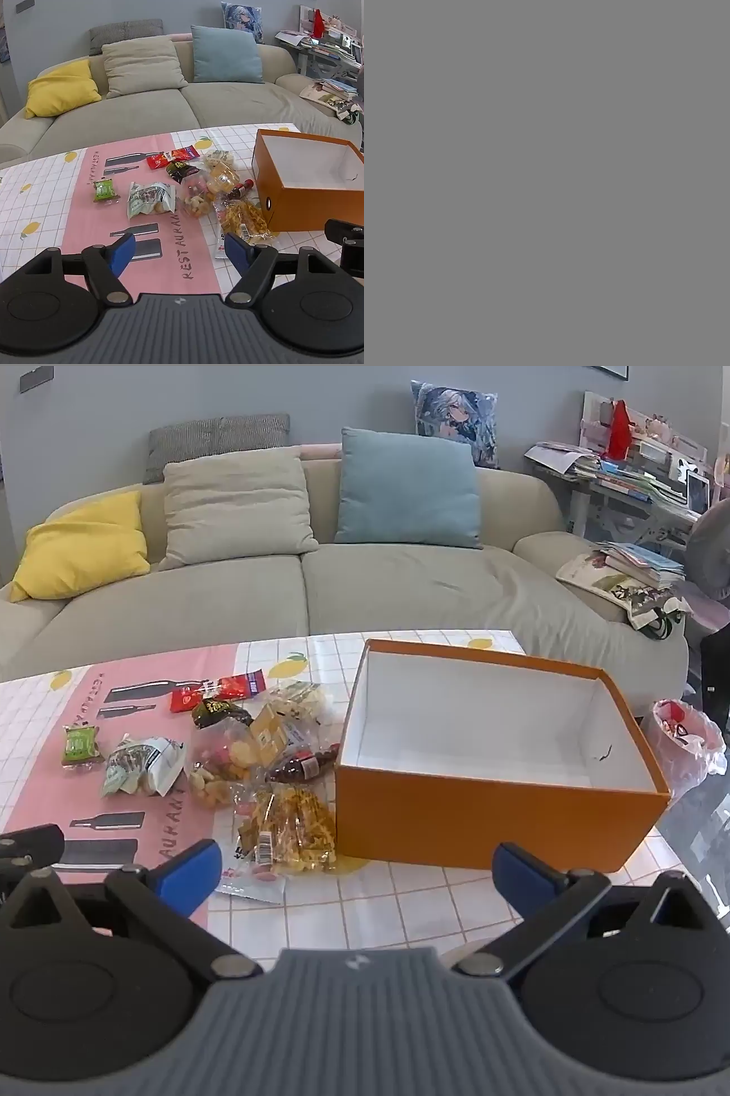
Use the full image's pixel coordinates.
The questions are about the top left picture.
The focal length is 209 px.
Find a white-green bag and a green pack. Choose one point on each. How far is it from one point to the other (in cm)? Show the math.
White-green bag: at (150, 200), depth: about 41.1 cm
Green pack: at (103, 190), depth: about 45.0 cm
Difference in the image plane: about 11.6 cm
Depth difference = 45.0 - 41.1 = 3.9 cm
Straight-line distance = sqrt(difference in the image plane^2 + depth difference^2) = sqrt(11.6^2 + 3.9^2) = 12.2 cm
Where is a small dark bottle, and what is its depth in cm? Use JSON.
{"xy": [241, 188], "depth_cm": 43.6}
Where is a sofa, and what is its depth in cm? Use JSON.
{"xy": [150, 112], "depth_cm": 81.9}
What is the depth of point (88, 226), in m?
0.412
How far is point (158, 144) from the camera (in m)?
0.639
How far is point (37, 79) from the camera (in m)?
0.933
